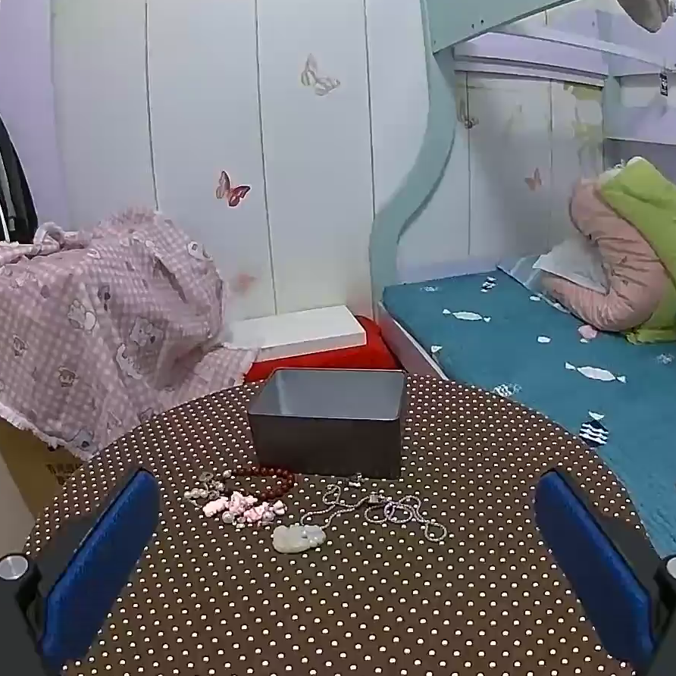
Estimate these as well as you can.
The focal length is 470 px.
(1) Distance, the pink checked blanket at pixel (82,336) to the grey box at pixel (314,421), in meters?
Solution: About 0.715 m, straight-line.
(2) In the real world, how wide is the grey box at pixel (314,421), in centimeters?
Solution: Close to 14.1 cm.
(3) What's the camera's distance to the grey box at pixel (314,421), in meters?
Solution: I'd say 0.412 m.
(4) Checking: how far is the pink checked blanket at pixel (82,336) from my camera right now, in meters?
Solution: The depth is 0.886 m.
